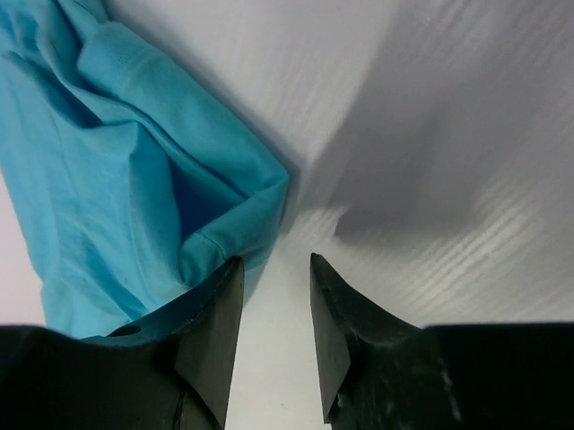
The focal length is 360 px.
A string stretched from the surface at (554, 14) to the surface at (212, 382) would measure 122 millimeters.
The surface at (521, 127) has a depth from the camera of 101 millimeters.
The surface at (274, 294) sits 200 millimeters from the camera.
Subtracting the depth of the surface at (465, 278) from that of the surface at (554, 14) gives -48 millimeters.
